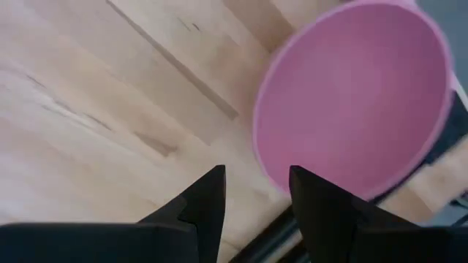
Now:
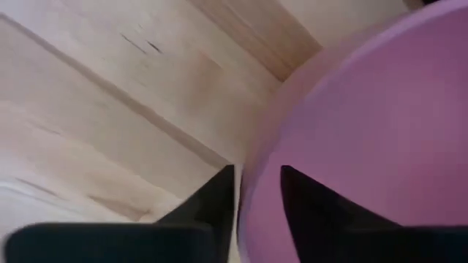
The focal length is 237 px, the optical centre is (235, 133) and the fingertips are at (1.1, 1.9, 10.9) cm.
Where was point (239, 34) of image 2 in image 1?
[247, 21]
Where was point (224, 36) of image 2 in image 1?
[238, 22]
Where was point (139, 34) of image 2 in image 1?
[187, 17]
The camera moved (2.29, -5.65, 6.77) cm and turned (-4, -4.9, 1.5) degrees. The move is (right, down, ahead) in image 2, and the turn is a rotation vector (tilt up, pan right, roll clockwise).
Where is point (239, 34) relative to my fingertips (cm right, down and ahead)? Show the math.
Match in image 1: (247, 21)
Lens distortion: small
Without the rotation = (247, 21) rotated by (4, 4.9, -1.5) degrees = (265, -2)
Shift in y = -2 - 34 = -36 px
Pixels from centre = -2 - 133 = -135 px
Depth = (focal length * move down - pixels from centre * move ahead) / shift = (237 * (-5.65) - (-135) * 6.77) / (-36) = (-1339.05 - (-913.95)) / (-36) = -425.1 / (-36) = 11.8 cm
Right of the camera = (x - centre x) * depth / focal length = (239 - 235) * 11.8 / 237 = 0.2 cm
Down from the camera = (y - centre y) * depth / focal length = (34 - 133) * 11.8 / 237 = -4.9 cm
Offset = (right, down, depth) - fingertips = (0.2, -4.9, 11.8) - (1.1, 1.9, 10.9) = (-0.9, -6.8, 0.9) cm
If I closed now, would that point be between the fingertips? no
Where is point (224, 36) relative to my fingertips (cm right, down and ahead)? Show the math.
Match in image 1: (238, 22)
Lens distortion: small
Without the rotation = (238, 22) rotated by (4, 4.9, -1.5) degrees = (256, 0)
Shift in y = 0 - 36 = -36 px
Pixels from centre = 0 - 133 = -133 px
Depth = (focal length * move down - pixels from centre * move ahead) / shift = (237 * (-5.65) - (-133) * 6.77) / (-36) = (-1339.05 - (-900.41)) / (-36) = -438.64 / (-36) = 12.2 cm
Right of the camera = (x - centre x) * depth / focal length = (224 - 235) * 12.2 / 237 = -0.6 cm
Down from the camera = (y - centre y) * depth / focal length = (36 - 133) * 12.2 / 237 = -5.0 cm
Offset = (right, down, depth) - fingertips = (-0.6, -5.0, 12.2) - (1.1, 1.9, 10.9) = (-1.7, -6.9, 1.3) cm
If I closed now, would that point be between the fingertips? no
